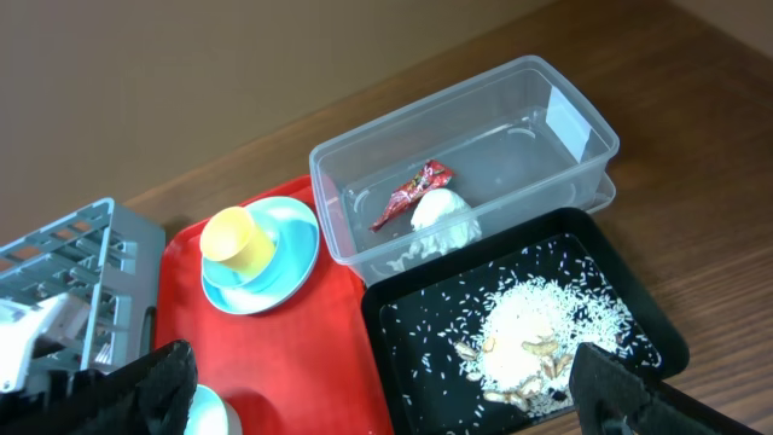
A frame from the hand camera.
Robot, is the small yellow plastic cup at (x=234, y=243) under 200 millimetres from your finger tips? no
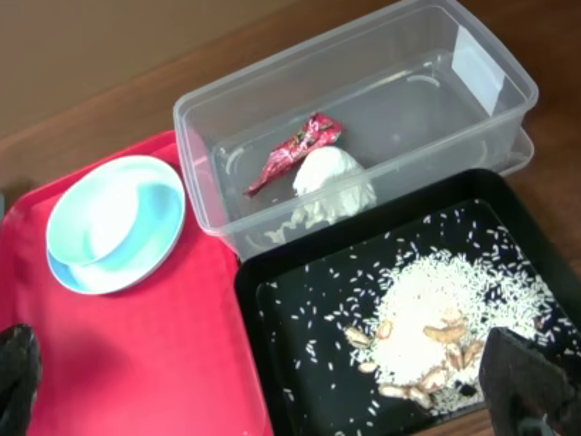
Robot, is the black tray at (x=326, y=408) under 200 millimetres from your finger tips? no
